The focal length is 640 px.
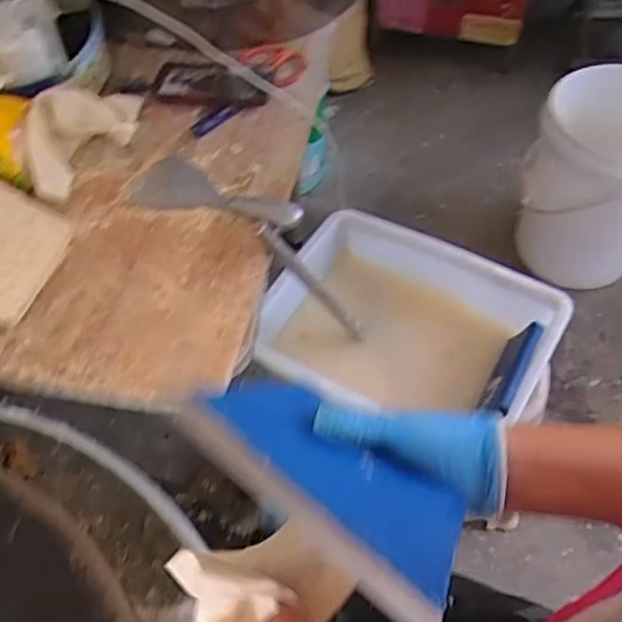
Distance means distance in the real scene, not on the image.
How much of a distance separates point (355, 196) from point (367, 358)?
692 mm

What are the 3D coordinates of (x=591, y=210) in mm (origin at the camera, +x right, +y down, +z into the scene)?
(498, -174, 1144)

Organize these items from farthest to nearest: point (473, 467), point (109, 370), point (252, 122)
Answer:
1. point (252, 122)
2. point (109, 370)
3. point (473, 467)

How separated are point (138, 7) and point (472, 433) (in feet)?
2.195

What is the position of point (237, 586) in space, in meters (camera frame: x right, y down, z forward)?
(-0.041, 0.153, 0.342)

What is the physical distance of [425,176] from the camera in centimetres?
153.4

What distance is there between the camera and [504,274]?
0.826 m

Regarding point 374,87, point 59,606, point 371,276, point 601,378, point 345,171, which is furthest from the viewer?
point 374,87

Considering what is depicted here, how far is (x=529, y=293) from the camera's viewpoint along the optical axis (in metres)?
0.826

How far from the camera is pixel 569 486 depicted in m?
0.394

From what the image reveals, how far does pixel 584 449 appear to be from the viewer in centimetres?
40.2

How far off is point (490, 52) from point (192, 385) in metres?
1.475

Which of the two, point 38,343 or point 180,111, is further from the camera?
point 180,111

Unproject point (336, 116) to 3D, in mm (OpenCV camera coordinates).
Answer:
(66, -484, 1643)

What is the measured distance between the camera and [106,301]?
66.8 cm

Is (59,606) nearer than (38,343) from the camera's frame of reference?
Yes

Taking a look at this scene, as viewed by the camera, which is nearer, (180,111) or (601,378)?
(180,111)

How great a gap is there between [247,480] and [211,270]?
393 mm

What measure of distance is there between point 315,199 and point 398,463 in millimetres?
1225

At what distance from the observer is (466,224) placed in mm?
1522

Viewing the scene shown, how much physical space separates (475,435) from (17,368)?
1.445 ft

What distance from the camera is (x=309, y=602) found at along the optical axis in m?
0.379

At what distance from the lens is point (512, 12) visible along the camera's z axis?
1603 mm
